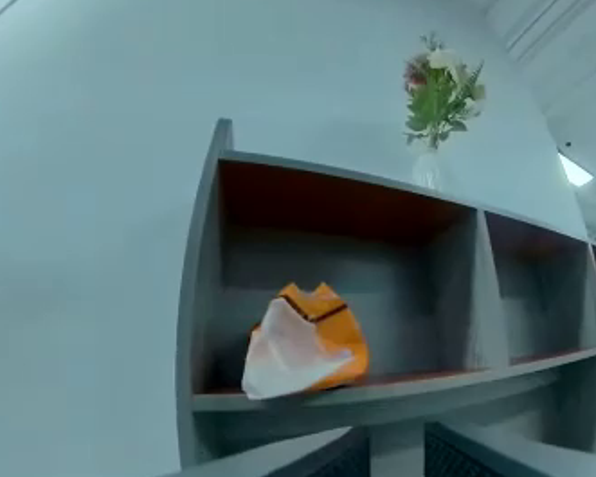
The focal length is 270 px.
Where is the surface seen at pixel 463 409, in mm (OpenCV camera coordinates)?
(232, 250, 293)

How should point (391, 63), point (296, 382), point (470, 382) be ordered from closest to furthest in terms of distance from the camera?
point (296, 382) < point (470, 382) < point (391, 63)

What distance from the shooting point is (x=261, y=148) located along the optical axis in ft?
1.487

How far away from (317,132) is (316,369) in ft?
1.371

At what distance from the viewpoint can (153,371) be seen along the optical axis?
29.8cm

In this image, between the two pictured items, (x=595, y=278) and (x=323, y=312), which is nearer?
(x=323, y=312)

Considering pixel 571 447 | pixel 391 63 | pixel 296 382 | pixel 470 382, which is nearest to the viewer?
pixel 296 382

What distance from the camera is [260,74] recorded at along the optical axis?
0.535 metres

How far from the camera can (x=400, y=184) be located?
0.287 m

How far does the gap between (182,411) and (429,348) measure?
0.323 metres

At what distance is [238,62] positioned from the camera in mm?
545

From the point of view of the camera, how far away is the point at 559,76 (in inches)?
52.47

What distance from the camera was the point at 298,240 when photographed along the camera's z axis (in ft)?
1.260

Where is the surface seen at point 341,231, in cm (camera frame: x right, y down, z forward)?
(5.9, -1.1, 38.4)

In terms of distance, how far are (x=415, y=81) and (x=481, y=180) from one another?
27.2cm

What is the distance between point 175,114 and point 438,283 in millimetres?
506

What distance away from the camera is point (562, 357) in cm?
22.5

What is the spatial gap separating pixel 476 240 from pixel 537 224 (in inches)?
5.36

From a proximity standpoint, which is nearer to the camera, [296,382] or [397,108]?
[296,382]

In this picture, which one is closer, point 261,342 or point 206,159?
point 261,342

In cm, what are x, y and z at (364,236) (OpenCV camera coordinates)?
(9.5, -0.4, 39.3)

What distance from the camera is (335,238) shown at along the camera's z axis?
39.4 centimetres

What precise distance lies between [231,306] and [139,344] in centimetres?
12.1
